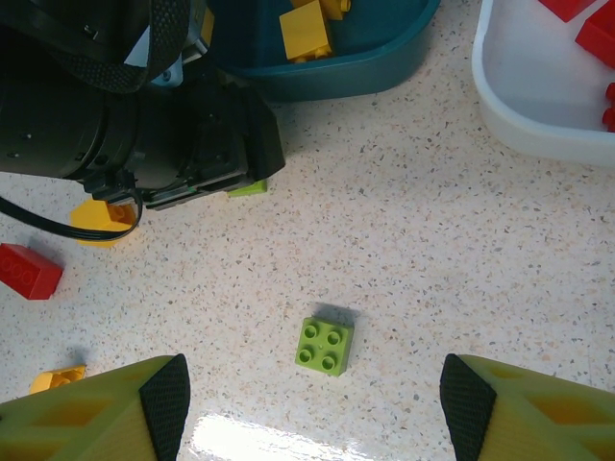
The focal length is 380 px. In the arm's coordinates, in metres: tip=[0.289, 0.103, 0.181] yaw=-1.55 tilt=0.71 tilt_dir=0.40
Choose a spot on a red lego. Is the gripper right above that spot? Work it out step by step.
Red lego: at (29, 273)
Where the gripper would land: (392, 330)
Error right in the picture ~ -0.320 m
Error up in the picture ~ 0.048 m
Picture right, in the arm's axes = (cos(yaw), sin(yaw)) = (cos(-1.55), sin(-1.55)) = (0.021, -1.000)
Picture up, in the arm's axes = (-sin(yaw), cos(yaw)) = (1.000, 0.021)
Move = error right * picture right + error up * picture up = -0.320 * (0.021, -1.000) + 0.048 * (1.000, 0.021) = (0.041, 0.321) m
Goal = tip + move = (0.289, 0.103) + (0.041, 0.321) = (0.330, 0.424) m
Distance to move = sqrt(0.041**2 + 0.321**2) = 0.324 m
Lined up (within 0.02 m)? 0.324 >= 0.02, so no
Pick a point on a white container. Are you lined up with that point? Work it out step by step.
White container: at (541, 85)
Where the gripper would land: (392, 330)
Error right in the picture ~ 0.105 m
Error up in the picture ~ 0.157 m
Picture right, in the arm's axes = (cos(yaw), sin(yaw)) = (cos(-1.55), sin(-1.55)) = (0.021, -1.000)
Picture up, in the arm's axes = (-sin(yaw), cos(yaw)) = (1.000, 0.021)
Move = error right * picture right + error up * picture up = 0.105 * (0.021, -1.000) + 0.157 * (1.000, 0.021) = (0.159, -0.102) m
Goal = tip + move = (0.289, 0.103) + (0.159, -0.102) = (0.448, 0.001) m
Distance to move = sqrt(0.159**2 + (-0.102)**2) = 0.189 m
Lined up (within 0.02 m)? 0.189 >= 0.02, so no
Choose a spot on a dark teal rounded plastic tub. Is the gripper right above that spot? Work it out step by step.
Dark teal rounded plastic tub: at (255, 53)
Where the gripper would land: (392, 330)
Error right in the picture ~ -0.100 m
Error up in the picture ~ 0.225 m
Picture right, in the arm's axes = (cos(yaw), sin(yaw)) = (cos(-1.55), sin(-1.55)) = (0.021, -1.000)
Picture up, in the arm's axes = (-sin(yaw), cos(yaw)) = (1.000, 0.021)
Move = error right * picture right + error up * picture up = -0.100 * (0.021, -1.000) + 0.225 * (1.000, 0.021) = (0.223, 0.105) m
Goal = tip + move = (0.289, 0.103) + (0.223, 0.105) = (0.512, 0.208) m
Distance to move = sqrt(0.223**2 + 0.105**2) = 0.246 m
Lined up (within 0.02 m)? 0.246 >= 0.02, so no
